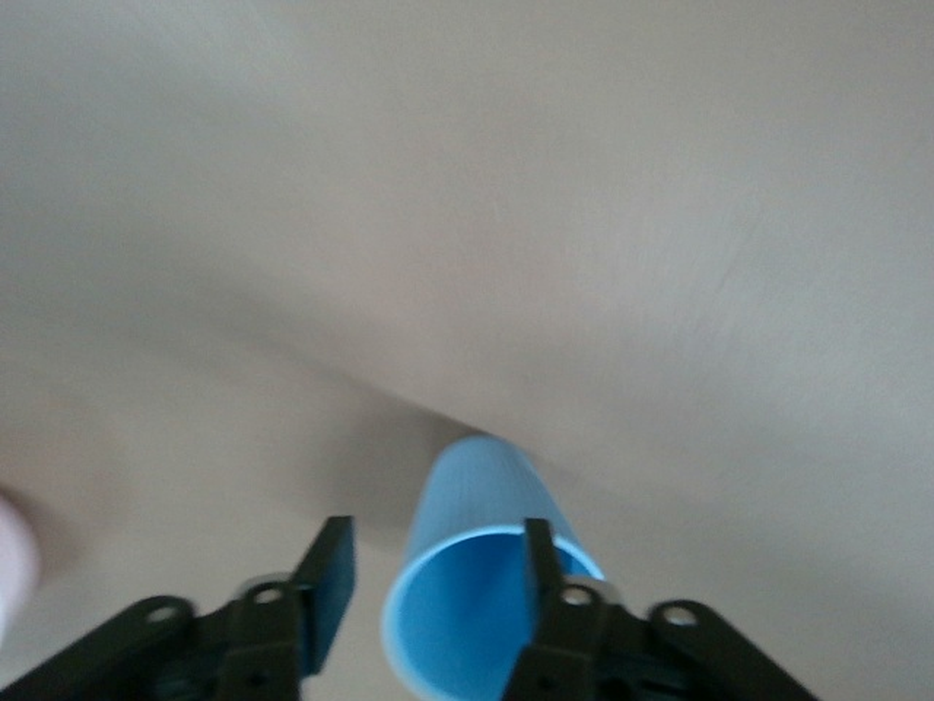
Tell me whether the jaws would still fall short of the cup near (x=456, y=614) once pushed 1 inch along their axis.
Yep.

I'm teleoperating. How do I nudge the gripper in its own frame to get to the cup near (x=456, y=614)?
Right 0.4 centimeters, then down 5.3 centimeters, then forward 7.1 centimeters.

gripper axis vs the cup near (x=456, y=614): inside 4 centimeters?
Nope.

